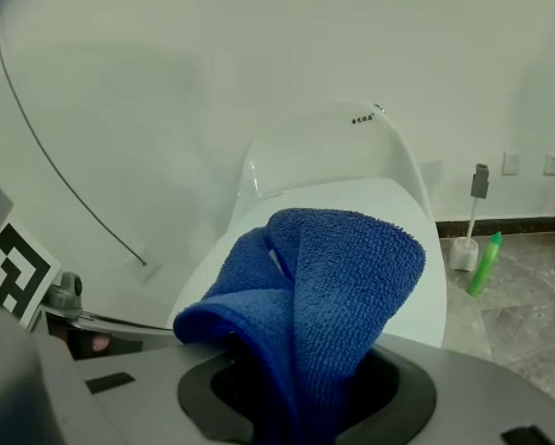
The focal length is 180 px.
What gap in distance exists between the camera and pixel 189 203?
30.41 inches

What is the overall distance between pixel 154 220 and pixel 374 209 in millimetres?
720

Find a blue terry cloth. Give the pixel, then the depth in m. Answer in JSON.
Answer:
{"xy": [328, 285], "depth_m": 0.073}

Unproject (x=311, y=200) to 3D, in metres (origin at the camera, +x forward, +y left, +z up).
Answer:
(0.346, -0.065, 0.044)

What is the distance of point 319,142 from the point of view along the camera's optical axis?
40.1 cm

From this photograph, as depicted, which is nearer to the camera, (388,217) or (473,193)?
(388,217)

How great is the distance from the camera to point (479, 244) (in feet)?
1.674

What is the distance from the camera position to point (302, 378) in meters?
0.061

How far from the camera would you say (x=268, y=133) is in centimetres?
44.2

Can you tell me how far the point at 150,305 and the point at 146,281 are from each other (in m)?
0.085

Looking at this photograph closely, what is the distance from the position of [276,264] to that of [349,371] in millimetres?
64

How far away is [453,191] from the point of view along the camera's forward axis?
53.2cm

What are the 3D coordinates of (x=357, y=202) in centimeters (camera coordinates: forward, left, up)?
(29.0, -13.5, 3.6)

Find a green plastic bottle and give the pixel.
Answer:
[483,263]

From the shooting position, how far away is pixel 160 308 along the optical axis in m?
0.578

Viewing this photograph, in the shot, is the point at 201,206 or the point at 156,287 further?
the point at 201,206

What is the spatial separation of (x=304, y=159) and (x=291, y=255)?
1.237 ft

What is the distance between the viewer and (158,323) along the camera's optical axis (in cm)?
55.1

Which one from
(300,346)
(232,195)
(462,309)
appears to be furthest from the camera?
(232,195)
